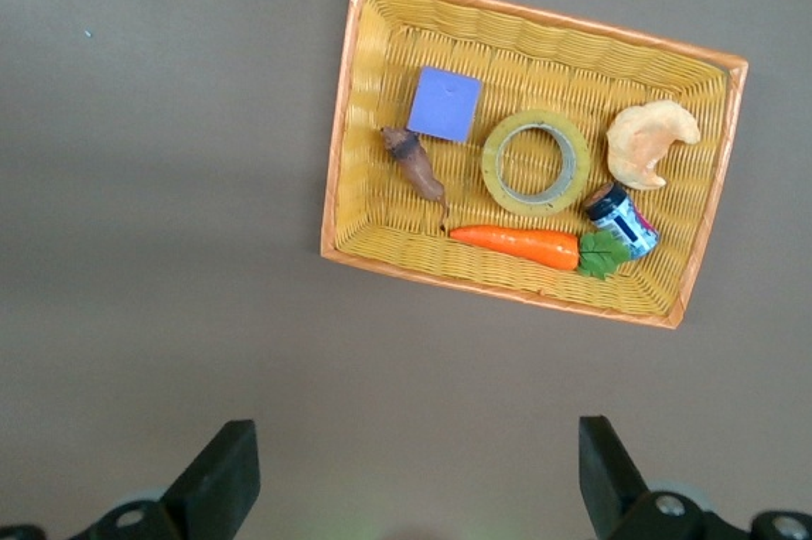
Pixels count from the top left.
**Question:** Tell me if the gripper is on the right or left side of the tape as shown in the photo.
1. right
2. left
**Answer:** 2. left

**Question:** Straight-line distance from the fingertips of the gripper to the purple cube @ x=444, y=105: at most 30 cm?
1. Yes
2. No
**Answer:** 2. No

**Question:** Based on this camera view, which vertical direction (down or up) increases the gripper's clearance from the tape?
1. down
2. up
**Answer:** 1. down

